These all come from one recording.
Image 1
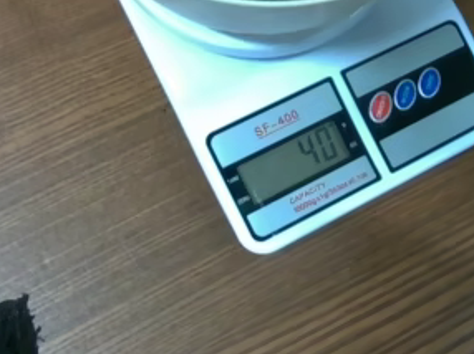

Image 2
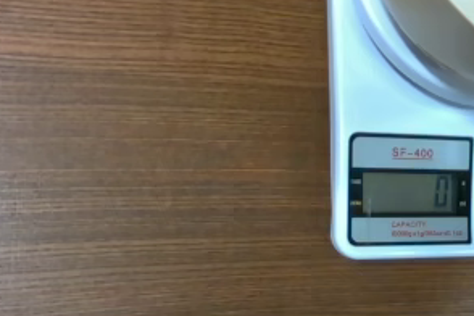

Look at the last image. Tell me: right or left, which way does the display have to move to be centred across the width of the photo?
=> Left
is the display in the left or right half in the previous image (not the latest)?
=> Right
